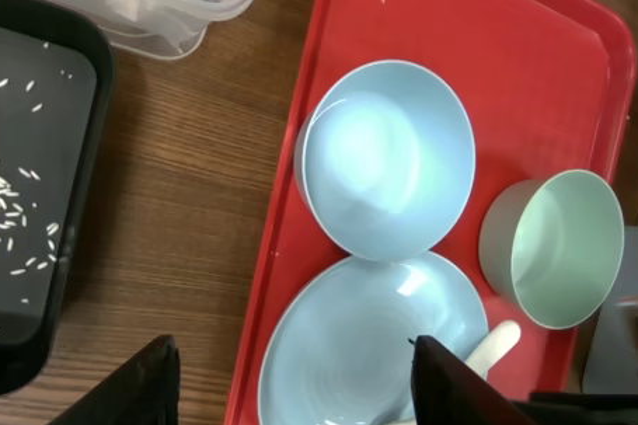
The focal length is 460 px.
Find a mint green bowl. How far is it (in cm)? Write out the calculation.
Location: (553, 225)
Endpoints: (509, 299), (605, 182)
Size in the image = sqrt((605 - 509)^2 + (299 - 182)^2) = 151 px
True size: about 11.9 cm
Distance = focal length * true size / size in the image = 460 * 11.9 / 151 = 36.3 cm
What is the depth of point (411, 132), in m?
0.318
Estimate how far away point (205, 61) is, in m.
0.273
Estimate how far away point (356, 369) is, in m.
0.327
